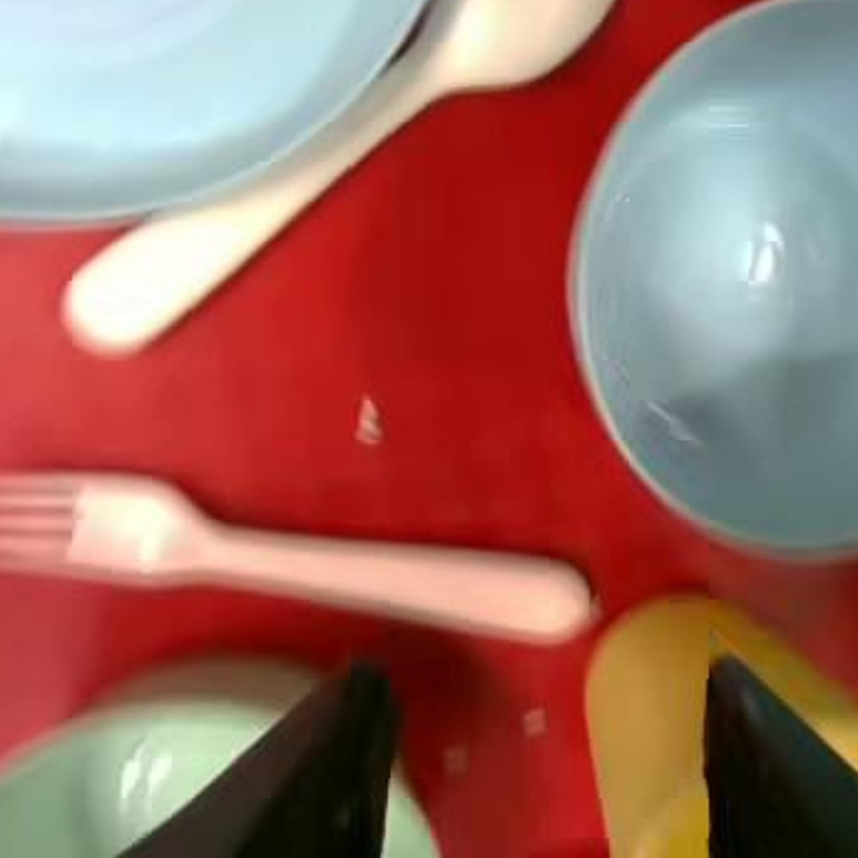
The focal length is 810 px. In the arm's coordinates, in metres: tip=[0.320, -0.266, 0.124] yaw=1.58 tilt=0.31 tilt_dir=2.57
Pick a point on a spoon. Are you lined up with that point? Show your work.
Spoon: at (518, 11)
Going straight down, the gripper lands at: (466, 447)
Gap right in the picture ≈ 0.012 m
Gap up in the picture ≈ 0.107 m
Picture right, in the arm's axes = (cos(yaw), sin(yaw)) = (cos(1.58), sin(1.58)) = (-0.009, 1.000)
Picture up, in the arm's axes = (-sin(yaw), cos(yaw)) = (-1.000, -0.009)
Move = gap right * picture right + gap up * picture up = 0.012 * (-0.009, 1.000) + 0.107 * (-1.000, -0.009) = (-0.107, 0.011) m
Target = tip + move = (0.320, -0.266) + (-0.107, 0.011) = (0.213, -0.255) m
Distance to move = sqrt((-0.107)^2 + 0.011^2) = 0.108 m
Lined up (within 0.02 m)? 0.108 >= 0.02, so no
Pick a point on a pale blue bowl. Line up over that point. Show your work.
Pale blue bowl: at (824, 247)
Going straight down, the gripper lands at: (466, 447)
Gap right in the picture ≈ 0.098 m
Gap up in the picture ≈ 0.054 m
Picture right, in the arm's axes = (cos(yaw), sin(yaw)) = (cos(1.58), sin(1.58)) = (-0.009, 1.000)
Picture up, in the arm's axes = (-sin(yaw), cos(yaw)) = (-1.000, -0.009)
Move = gap right * picture right + gap up * picture up = 0.098 * (-0.009, 1.000) + 0.054 * (-1.000, -0.009) = (-0.055, 0.098) m
Target = tip + move = (0.320, -0.266) + (-0.055, 0.098) = (0.265, -0.168) m
Distance to move = sqrt((-0.055)^2 + 0.098^2) = 0.112 m
Lined up to begin with (within 0.02 m)? 0.112 >= 0.02, so no
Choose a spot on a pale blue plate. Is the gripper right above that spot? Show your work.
Pale blue plate: at (16, 90)
Going straight down, the gripper lands at: (466, 447)
Gap right in the picture ≈ -0.101 m
Gap up in the picture ≈ 0.086 m
Picture right, in the arm's axes = (cos(yaw), sin(yaw)) = (cos(1.58), sin(1.58)) = (-0.009, 1.000)
Picture up, in the arm's axes = (-sin(yaw), cos(yaw)) = (-1.000, -0.009)
Move = gap right * picture right + gap up * picture up = -0.101 * (-0.009, 1.000) + 0.086 * (-1.000, -0.009) = (-0.085, -0.102) m
Target = tip + move = (0.320, -0.266) + (-0.085, -0.102) = (0.235, -0.368) m
Distance to move = sqrt((-0.085)^2 + (-0.102)^2) = 0.133 m
Lined up (within 0.02 m)? 0.133 >= 0.02, so no
